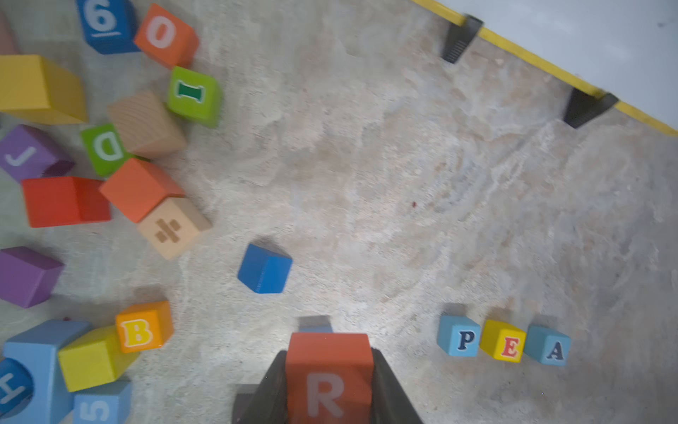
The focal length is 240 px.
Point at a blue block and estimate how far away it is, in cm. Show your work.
Pixel: (265, 268)
Opposite edges: (241, 264), (286, 279)
Size in pixels = √((286 - 241)² + (279 - 264)²) = 47 px
Actual size ≈ 3.7 cm
Depth = focal length · actual size / size in pixels = 240 · 3.7 / 47 = 18.9 cm
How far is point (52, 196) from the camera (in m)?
0.150
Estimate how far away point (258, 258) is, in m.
0.186
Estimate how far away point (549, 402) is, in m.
0.257
